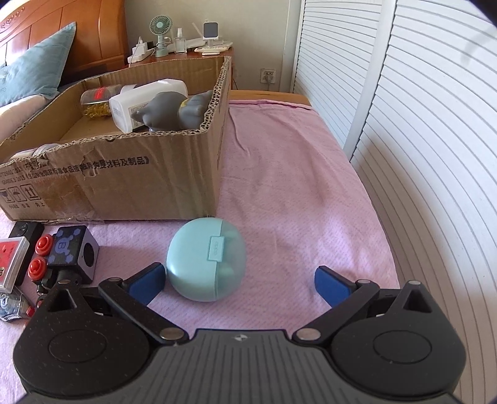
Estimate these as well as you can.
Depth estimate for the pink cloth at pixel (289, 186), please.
8.1 in
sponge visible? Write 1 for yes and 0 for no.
0
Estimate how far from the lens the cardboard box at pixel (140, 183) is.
5.5 in
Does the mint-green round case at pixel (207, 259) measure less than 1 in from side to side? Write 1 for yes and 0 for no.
0
